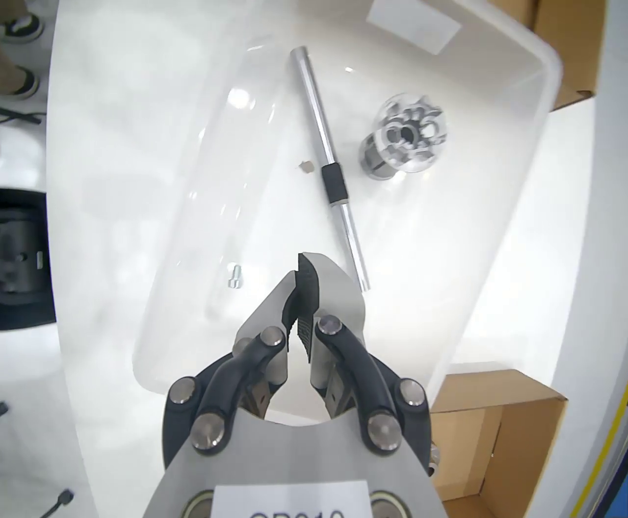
**Question:** What's the camera depth reading for point (188,115)?
**Answer:** Somewhere near 208 mm.

**Question:** Is point (378,128) or is point (192,30) the farther one from the camera?
**Answer:** Point (192,30) is more distant.

**Question:** Compute the depth of point (59,127) in camera coordinates.
**Answer:** Roughly 196 mm.

